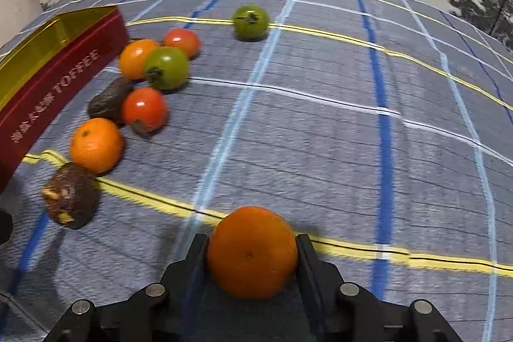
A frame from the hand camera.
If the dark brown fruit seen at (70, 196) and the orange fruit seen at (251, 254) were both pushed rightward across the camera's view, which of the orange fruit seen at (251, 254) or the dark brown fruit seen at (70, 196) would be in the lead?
The orange fruit.
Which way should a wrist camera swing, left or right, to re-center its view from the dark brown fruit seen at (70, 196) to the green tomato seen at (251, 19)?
Right.
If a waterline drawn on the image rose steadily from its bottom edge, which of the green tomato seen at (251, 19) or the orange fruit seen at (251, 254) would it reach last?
The green tomato.
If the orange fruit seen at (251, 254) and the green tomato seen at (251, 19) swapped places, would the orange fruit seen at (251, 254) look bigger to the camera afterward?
No.
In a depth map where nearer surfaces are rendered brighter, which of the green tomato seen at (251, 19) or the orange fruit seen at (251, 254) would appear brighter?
The orange fruit.
